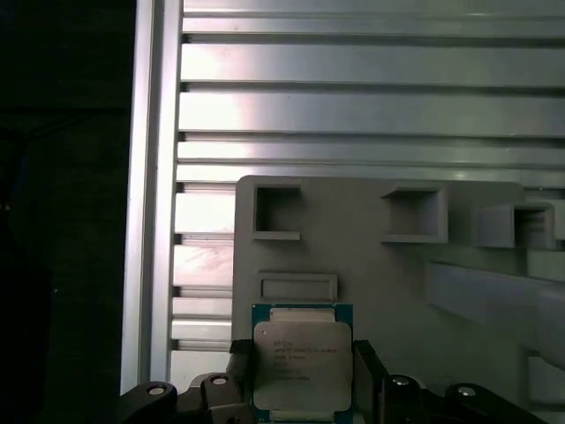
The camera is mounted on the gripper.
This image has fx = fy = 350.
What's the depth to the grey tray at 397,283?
Around 25.7 cm

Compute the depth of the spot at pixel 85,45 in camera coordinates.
Around 114.3 cm

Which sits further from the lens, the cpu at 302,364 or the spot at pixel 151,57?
The spot at pixel 151,57

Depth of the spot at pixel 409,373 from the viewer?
Around 25.4 cm

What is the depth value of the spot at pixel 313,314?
Around 15.9 cm

